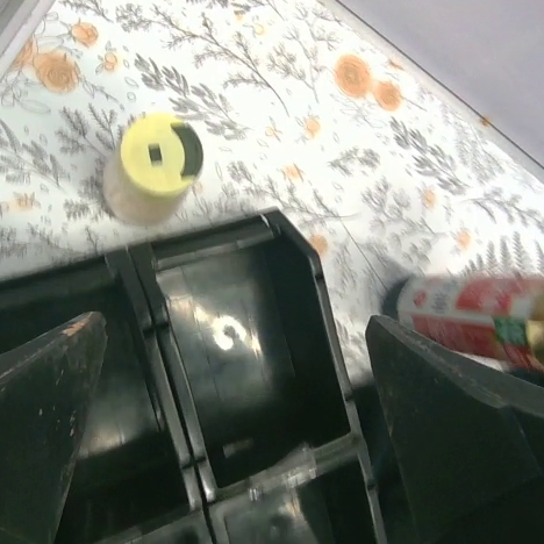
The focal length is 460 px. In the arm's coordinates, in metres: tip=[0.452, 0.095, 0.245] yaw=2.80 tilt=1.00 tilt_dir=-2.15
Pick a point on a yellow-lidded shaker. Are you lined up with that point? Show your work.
Yellow-lidded shaker: at (151, 172)
Where the gripper would land if lowered vertically: (159, 314)
Gap right in the image ≈ -0.012 m
Gap up in the image ≈ 0.079 m
Image right, in the arm's axes = (cos(yaw), sin(yaw)) = (cos(2.80), sin(2.80)) = (-0.942, 0.335)
Image up, in the arm's axes = (-sin(yaw), cos(yaw)) = (-0.335, -0.942)
Move = gap right × image right + gap up × image up = -0.012 × (-0.942, 0.335) + 0.079 × (-0.335, -0.942) = (-0.015, -0.078) m
Goal = tip + move = (0.452, 0.095) + (-0.015, -0.078) = (0.437, 0.017) m
Distance to move = √((-0.015)² + (-0.078)²) = 0.079 m
Lined up (within 0.02 m)? 0.079 ≥ 0.02, so no
